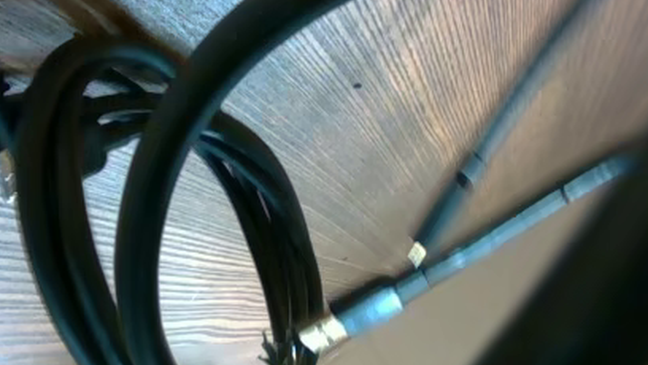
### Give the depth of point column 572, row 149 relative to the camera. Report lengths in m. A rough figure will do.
About 0.56 m.

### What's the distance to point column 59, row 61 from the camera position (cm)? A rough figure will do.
I'd estimate 13 cm.

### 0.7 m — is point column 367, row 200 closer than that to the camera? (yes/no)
yes

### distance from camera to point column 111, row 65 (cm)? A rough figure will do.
15 cm, roughly.

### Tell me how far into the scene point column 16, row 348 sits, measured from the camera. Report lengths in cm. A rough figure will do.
Depth: 27 cm.

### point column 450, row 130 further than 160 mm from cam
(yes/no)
yes

